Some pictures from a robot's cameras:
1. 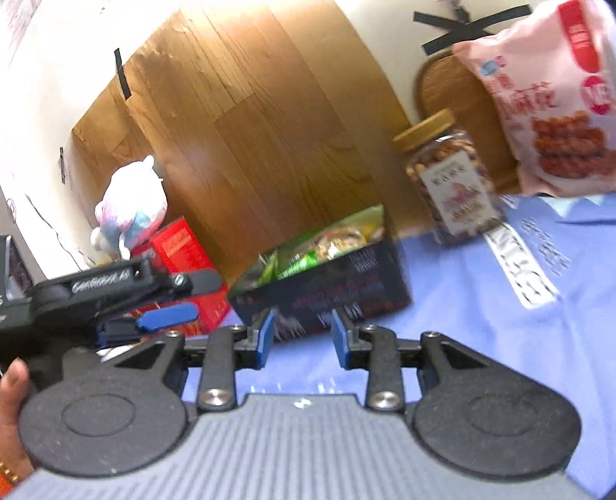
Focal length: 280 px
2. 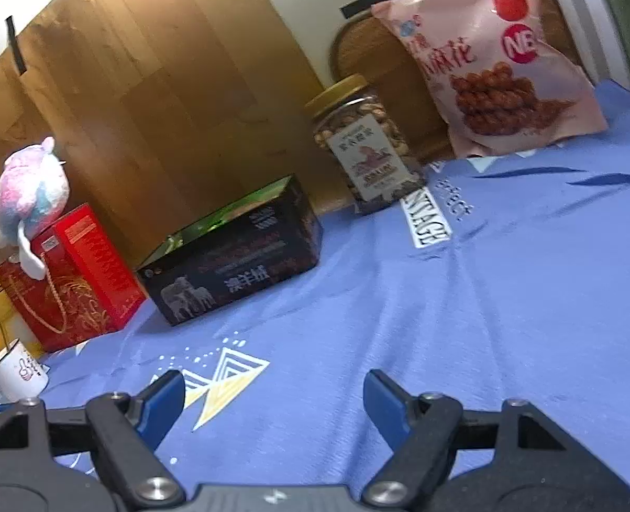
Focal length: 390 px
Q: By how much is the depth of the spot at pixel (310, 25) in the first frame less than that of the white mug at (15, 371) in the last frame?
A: 11.3 cm
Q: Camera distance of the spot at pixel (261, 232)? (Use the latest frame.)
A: 38.7 cm
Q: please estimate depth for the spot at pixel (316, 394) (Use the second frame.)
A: 23.0 cm
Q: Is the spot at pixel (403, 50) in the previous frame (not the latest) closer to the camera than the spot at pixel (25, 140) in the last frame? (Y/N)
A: Y
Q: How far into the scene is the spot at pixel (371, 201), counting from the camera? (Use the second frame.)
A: 45.8 cm
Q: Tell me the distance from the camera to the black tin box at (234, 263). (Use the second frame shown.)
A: 40.2 cm
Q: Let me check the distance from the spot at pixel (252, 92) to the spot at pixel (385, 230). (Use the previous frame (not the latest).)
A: 28.6 cm
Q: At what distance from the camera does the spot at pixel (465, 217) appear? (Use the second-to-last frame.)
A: 29.5 cm
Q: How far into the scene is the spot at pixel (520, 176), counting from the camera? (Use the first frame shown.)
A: 30.7 cm
